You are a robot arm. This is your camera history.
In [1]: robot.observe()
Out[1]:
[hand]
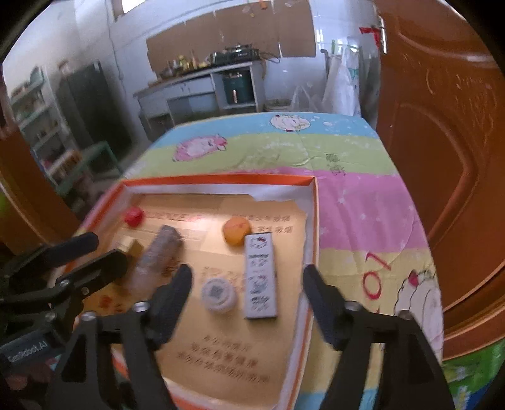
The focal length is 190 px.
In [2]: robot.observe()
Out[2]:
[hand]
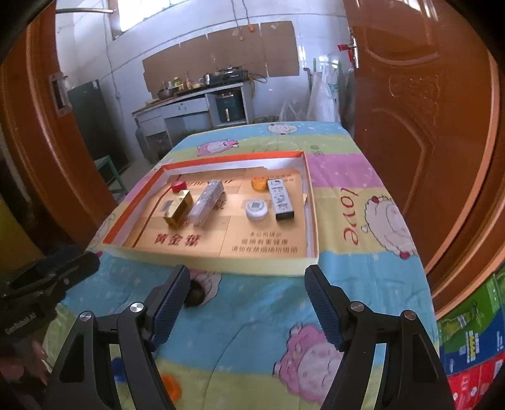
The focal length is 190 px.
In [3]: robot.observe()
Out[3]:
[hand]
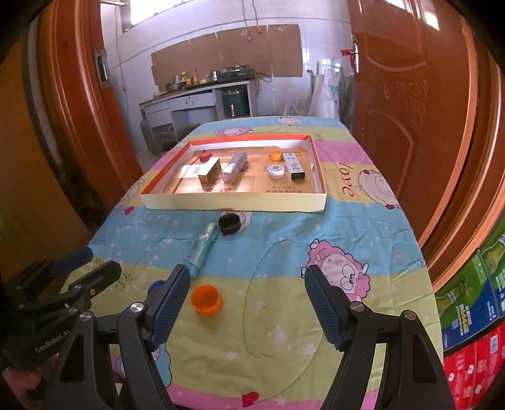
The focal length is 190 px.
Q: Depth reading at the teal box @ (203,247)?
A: 0.230 meters.
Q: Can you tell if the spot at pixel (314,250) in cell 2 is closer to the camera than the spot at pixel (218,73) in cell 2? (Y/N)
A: Y.
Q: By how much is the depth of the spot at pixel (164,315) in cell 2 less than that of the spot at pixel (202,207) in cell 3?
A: 0.218 meters.
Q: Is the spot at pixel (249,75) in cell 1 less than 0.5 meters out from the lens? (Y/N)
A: N.
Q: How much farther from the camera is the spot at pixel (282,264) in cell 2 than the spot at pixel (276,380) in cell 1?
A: 0.075 meters.
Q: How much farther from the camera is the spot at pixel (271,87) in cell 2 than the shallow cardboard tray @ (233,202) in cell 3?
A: 1.406 meters.
